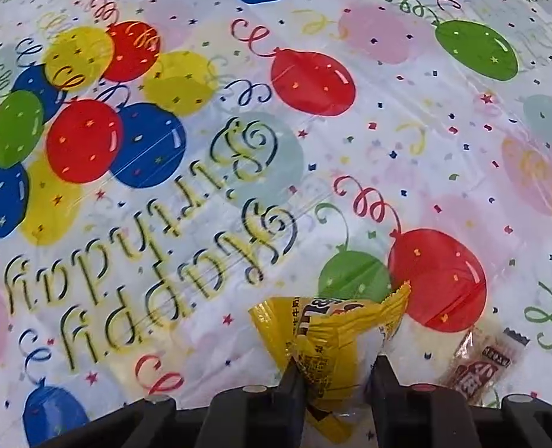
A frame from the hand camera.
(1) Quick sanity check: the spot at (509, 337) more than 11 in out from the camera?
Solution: no
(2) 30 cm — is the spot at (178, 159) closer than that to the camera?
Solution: yes
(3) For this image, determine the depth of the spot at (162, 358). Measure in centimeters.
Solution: 18.0
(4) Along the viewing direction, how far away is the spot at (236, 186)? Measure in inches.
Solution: 8.0
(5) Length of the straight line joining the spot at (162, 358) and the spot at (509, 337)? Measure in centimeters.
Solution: 14.9
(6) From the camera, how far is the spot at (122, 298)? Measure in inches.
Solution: 7.4
